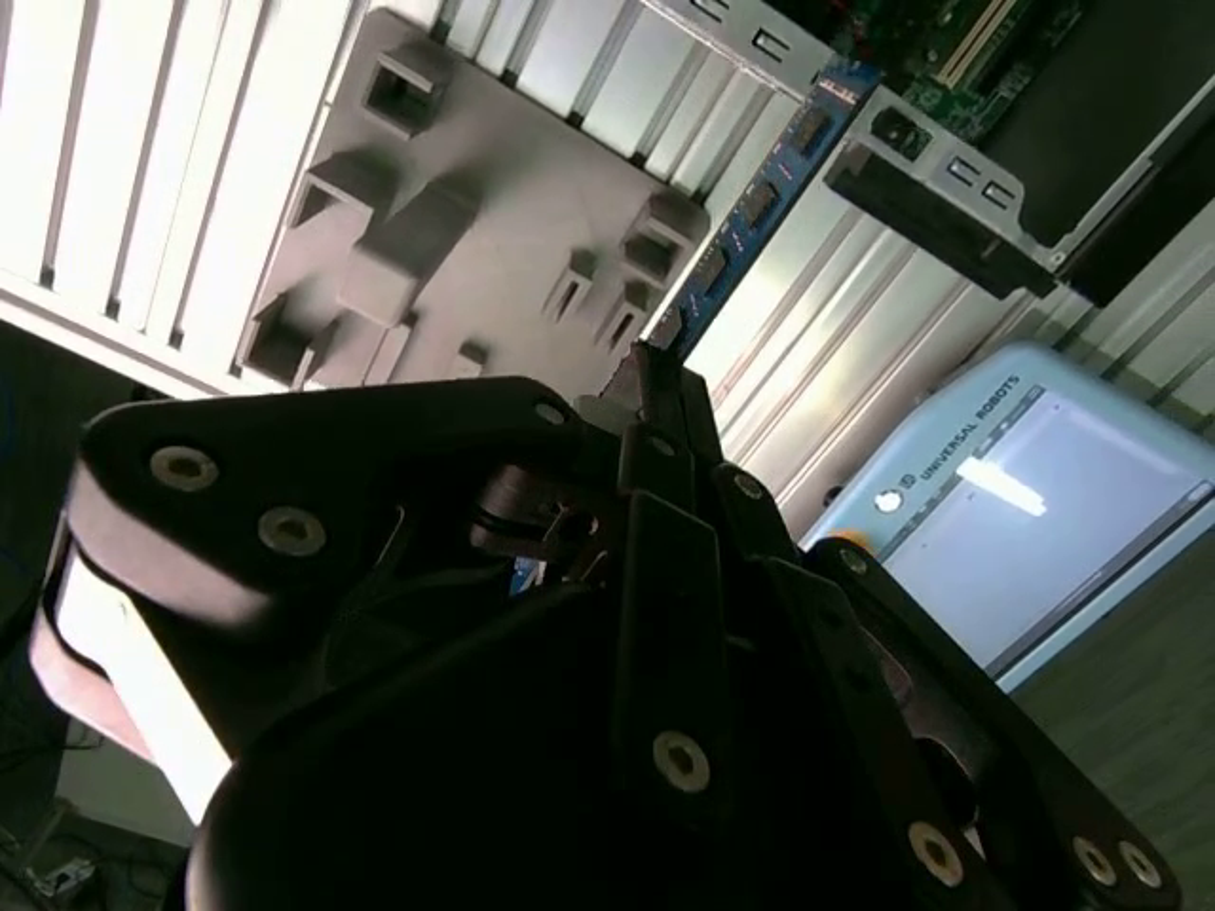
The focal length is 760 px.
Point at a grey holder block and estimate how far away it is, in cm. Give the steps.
Location: (403, 251)
Edges: (371, 227), (433, 273)
Apparent size = sqrt((433 - 371)^2 + (273 - 227)^2) = 77 px
Physical size ≈ 3.2 cm
Depth = focal length * physical size / apparent size = 760 * 3.2 / 77 = 31.6 cm
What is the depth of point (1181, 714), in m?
1.830
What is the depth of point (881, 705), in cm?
8.6
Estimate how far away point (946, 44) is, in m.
0.354
